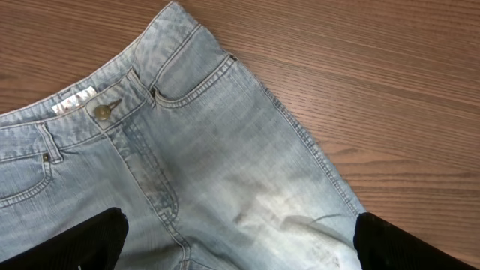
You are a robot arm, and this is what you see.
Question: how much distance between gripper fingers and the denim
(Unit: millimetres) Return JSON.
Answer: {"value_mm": 226}

